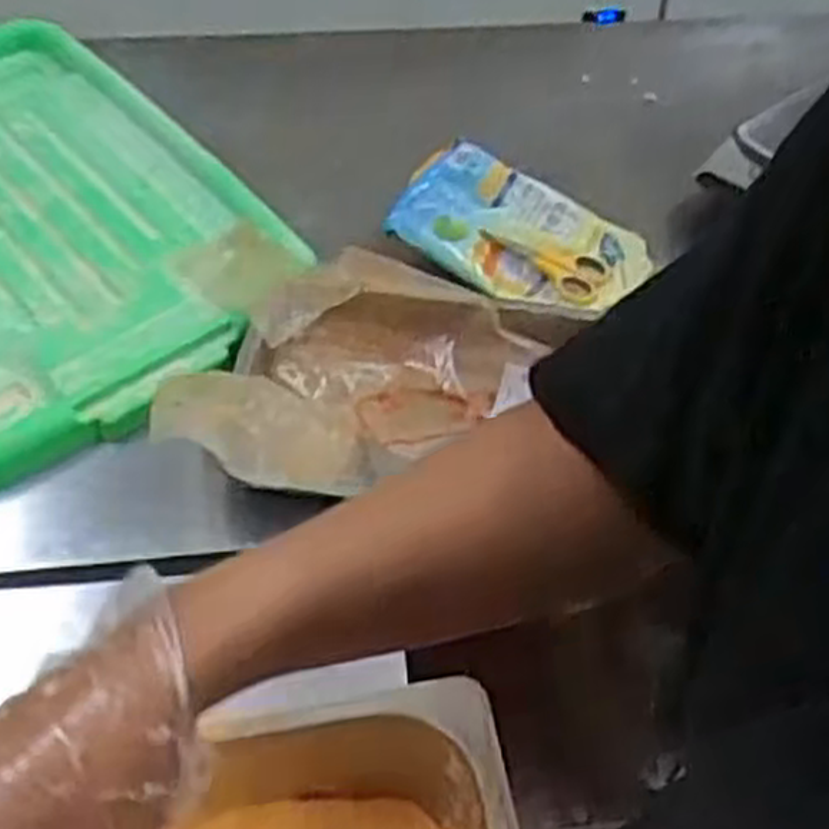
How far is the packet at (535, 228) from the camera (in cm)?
99.3
